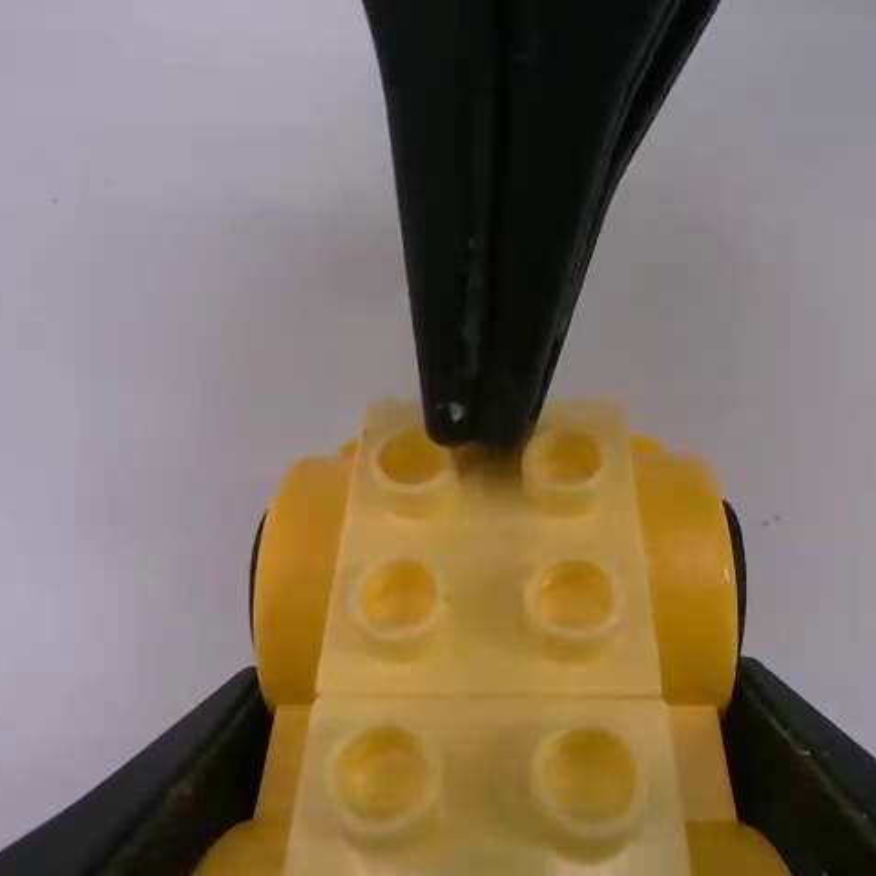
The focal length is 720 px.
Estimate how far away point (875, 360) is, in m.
0.144
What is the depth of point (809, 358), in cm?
14.5
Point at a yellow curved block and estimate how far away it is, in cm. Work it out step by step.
Pixel: (679, 506)
Endpoints: (676, 455), (707, 703)
Size in the image = √((707 - 676)² + (703 - 455)²) = 250 px
Physical size ≈ 3.0 cm
Depth = focal length × physical size / size in the image = 720 × 3.0 / 250 = 8.6 cm
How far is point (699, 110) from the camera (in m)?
0.205
